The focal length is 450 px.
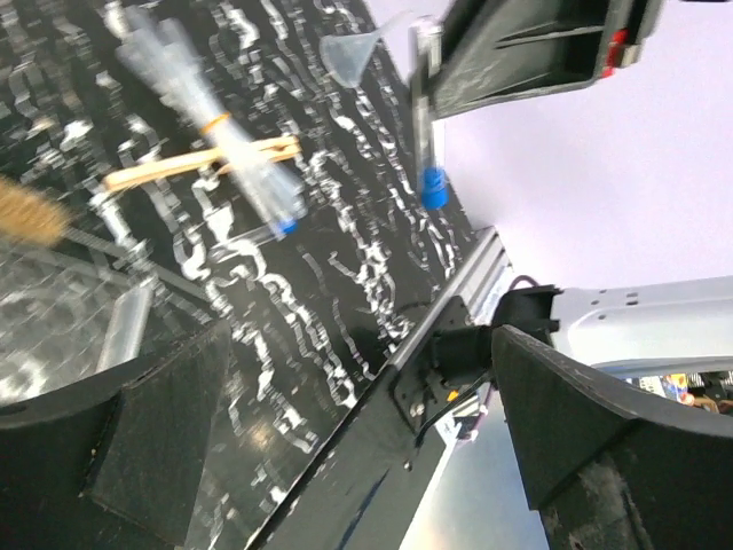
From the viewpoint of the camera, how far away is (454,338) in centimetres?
48.6

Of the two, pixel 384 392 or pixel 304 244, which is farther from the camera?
pixel 384 392

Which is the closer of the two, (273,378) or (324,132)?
(273,378)

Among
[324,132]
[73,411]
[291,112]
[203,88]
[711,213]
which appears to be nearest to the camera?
[73,411]

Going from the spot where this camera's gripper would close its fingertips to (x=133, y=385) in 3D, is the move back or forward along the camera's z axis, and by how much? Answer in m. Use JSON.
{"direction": "back", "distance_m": 0.059}

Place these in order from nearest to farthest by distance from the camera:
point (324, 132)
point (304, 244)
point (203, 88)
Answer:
1. point (203, 88)
2. point (304, 244)
3. point (324, 132)

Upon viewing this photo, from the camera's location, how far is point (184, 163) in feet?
1.048

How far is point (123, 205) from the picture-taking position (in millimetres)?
290

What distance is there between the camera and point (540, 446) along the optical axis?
0.111m

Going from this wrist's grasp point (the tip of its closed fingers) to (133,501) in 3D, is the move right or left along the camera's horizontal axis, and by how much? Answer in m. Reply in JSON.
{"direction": "left", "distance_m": 0.045}

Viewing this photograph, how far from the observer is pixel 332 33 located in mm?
525

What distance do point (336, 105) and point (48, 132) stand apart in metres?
0.294

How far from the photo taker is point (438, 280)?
57.0 centimetres

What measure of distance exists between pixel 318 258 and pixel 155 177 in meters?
0.158

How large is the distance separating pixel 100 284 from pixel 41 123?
10.3 cm

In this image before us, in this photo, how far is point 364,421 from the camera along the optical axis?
1.338 feet

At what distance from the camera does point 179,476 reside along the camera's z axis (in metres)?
0.110

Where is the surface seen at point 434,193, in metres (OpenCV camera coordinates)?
(0.033, -0.043, 0.224)

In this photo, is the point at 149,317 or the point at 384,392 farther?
the point at 384,392

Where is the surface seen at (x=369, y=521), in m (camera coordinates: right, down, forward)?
(0.001, 0.208, 0.380)

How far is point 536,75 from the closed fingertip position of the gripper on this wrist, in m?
0.146

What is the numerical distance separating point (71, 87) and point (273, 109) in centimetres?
17.2

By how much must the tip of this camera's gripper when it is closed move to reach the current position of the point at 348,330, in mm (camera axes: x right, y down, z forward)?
(-16, 29, 275)

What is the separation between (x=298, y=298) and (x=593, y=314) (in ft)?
0.847

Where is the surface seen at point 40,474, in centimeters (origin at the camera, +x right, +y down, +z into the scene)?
(-4.6, 2.8, 6.2)

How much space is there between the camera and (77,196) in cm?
27.0

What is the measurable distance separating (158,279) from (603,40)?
282 mm
